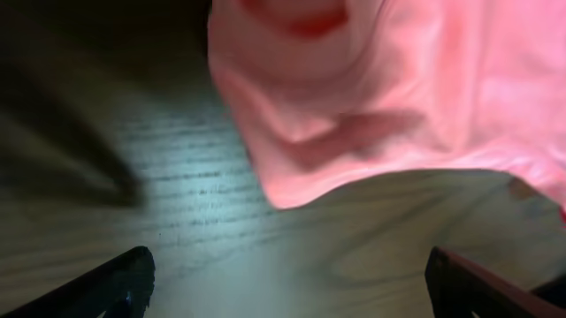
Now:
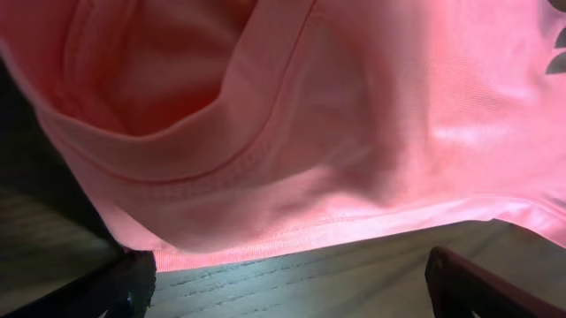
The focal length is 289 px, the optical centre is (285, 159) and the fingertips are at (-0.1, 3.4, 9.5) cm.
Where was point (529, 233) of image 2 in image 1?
[522, 190]
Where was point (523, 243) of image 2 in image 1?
[514, 201]
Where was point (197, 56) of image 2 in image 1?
out of view
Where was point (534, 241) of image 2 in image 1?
[523, 200]
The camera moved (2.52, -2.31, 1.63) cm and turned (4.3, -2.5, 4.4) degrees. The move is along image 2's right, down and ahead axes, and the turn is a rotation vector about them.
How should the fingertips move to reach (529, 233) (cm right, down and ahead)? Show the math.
Same point in image 1: (522, 190)
Lens distortion: small
Without the rotation = (522, 190) rotated by (-4.3, 2.5, -4.4) degrees = (549, 194)
Disparity in y = 194 − 233 = -39 px
Pixels from centre = 194 − 159 = 35 px
Depth = (focal length × move down − pixels from centre × move ahead) ÷ disparity = (289 × (-2.31) − 35 × 1.63) ÷ (-39) = (-667.59 − 57.05) ÷ (-39) = -724.64 ÷ (-39) = 18.6 cm
Right of the camera ≈ 16.0 cm
Down from the camera ≈ 4.8 cm
From the fingertips = (right, down, depth) − fingertips = (16.0, 4.8, 18.6) − (-0.1, 3.4, 9.5) = (16.1, 1.4, 9.1) cm
Between the fingers? no
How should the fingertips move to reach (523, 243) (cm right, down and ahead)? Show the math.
Same point in image 1: (514, 201)
Lens distortion: small
Without the rotation = (514, 201) rotated by (-4.3, 2.5, -4.4) degrees = (542, 206)
Disparity in y = 206 − 243 = -37 px
Pixels from centre = 206 − 159 = 47 px
Depth = (focal length × move down − pixels from centre × move ahead) ÷ disparity = (289 × (-2.31) − 47 × 1.63) ÷ (-37) = (-667.59 − 76.61) ÷ (-37) = -744.2 ÷ (-37) = 20.1 cm
Right of the camera ≈ 16.9 cm
Down from the camera ≈ 5.9 cm
From the fingertips = (right, down, depth) − fingertips = (16.9, 5.9, 20.1) − (-0.1, 3.4, 9.5) = (17.0, 2.5, 10.6) cm
Between the fingers? no
